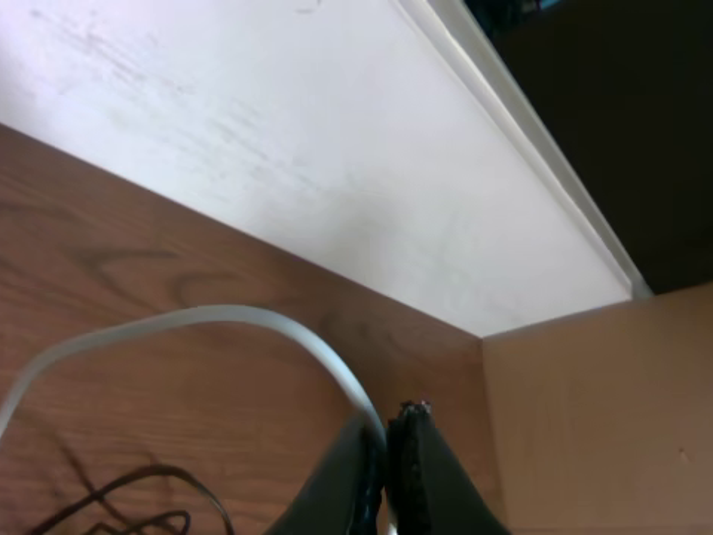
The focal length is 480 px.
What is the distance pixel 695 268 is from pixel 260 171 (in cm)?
83.3

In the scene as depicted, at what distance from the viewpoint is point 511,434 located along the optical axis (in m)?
1.025

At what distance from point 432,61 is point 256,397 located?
0.421 m

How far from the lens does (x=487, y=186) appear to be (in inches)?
22.67

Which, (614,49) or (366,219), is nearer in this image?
(614,49)

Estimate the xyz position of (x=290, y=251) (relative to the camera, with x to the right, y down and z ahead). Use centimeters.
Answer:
(-9.4, -2.3, 71.1)

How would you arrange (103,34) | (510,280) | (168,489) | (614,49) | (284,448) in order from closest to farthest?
(103,34) < (168,489) < (614,49) < (284,448) < (510,280)

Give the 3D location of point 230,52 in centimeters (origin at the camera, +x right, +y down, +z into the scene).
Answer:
(-10.0, -17.2, 39.3)

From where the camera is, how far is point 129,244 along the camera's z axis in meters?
0.521

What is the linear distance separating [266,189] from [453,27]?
0.275 metres

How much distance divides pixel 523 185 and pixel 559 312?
0.540m

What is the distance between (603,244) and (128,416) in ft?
2.295

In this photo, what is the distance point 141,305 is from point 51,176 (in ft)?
0.486

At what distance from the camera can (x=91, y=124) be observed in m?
0.461

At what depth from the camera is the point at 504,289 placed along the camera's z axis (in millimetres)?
883

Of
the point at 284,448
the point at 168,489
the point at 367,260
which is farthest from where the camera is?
the point at 367,260

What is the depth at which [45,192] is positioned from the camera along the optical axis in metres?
0.469

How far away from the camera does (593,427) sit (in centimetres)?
92.3

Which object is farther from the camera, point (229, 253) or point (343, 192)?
point (229, 253)

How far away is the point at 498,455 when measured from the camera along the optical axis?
3.391ft

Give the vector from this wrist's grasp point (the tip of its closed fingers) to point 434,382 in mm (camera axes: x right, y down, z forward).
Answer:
(146, 189, 830)

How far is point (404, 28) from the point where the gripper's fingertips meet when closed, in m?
0.361

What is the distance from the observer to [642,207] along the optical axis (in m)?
0.747

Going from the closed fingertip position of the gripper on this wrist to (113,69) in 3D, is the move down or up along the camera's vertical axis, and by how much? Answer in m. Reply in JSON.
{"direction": "up", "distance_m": 0.195}

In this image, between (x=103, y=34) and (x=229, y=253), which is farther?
(x=229, y=253)

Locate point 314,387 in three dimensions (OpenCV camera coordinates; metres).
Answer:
(-0.057, 0.165, 0.671)

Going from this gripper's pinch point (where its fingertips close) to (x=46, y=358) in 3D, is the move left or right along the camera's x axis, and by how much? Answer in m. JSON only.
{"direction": "left", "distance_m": 0.261}
